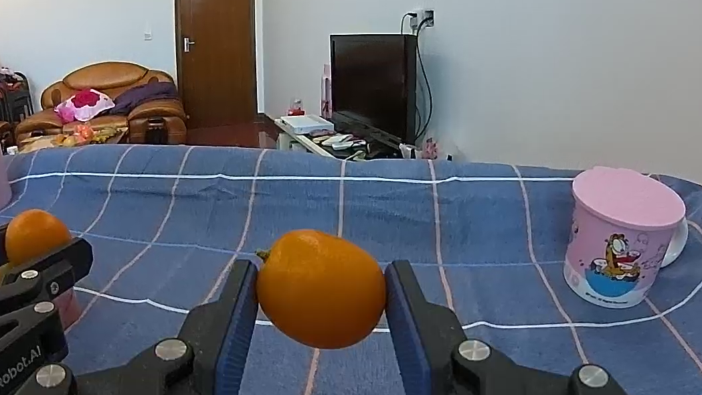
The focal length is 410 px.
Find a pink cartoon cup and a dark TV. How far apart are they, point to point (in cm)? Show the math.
Pink cartoon cup: pixel (631, 227), depth ≈ 22.2 cm
Dark TV: pixel (374, 70), depth ≈ 179.7 cm
Difference in the image plane ≈ 46.3 cm
Depth difference = 179.7 - 22.2 = 157.5 cm
Straight-line distance = sqrt(difference in the image plane^2 + depth difference^2) = sqrt(46.3^2 + 157.5^2) = 164.2 cm
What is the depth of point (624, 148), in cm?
85.5
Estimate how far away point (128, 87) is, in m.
3.572
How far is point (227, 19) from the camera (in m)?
4.234
